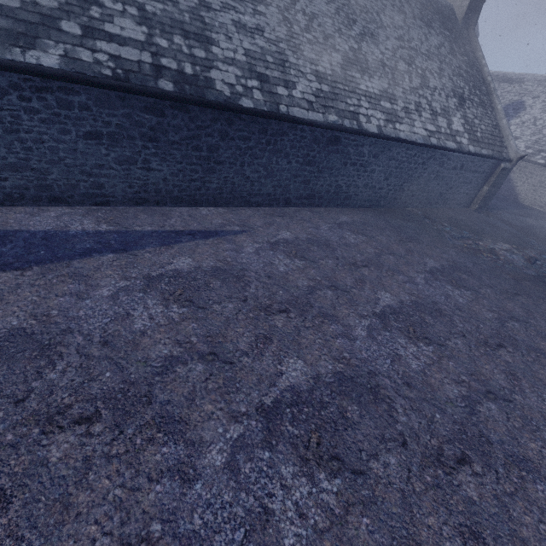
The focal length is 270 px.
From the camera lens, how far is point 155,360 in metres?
3.88

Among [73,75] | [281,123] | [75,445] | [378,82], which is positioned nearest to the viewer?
[75,445]

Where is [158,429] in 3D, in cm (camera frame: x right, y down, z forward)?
(-133, 181, 316)

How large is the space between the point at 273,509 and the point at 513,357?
5648 mm

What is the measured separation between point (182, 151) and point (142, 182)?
1391mm

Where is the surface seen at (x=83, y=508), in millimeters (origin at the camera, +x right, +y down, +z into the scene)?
(-1740, 2162, 2502)

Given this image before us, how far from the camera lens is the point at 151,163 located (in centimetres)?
717

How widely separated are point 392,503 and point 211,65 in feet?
30.6

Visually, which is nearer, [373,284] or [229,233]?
[373,284]

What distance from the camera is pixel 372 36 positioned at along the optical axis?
10.8 metres

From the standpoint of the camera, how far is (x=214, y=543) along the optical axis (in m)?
2.49

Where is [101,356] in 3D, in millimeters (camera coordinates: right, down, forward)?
(-2359, 1147, 3766)

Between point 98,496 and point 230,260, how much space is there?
4.53 metres

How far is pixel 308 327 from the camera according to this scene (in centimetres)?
507

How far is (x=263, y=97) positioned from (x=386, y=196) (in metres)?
7.20

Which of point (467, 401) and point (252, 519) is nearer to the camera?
point (252, 519)

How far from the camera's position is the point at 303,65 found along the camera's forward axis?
8.62 metres

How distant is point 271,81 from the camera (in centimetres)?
788

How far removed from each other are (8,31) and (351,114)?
8718 millimetres

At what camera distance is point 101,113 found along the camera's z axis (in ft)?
20.2

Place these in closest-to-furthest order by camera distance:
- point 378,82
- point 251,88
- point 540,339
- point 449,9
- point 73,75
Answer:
point 73,75, point 540,339, point 251,88, point 378,82, point 449,9

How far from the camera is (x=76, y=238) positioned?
19.2 feet

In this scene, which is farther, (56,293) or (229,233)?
(229,233)
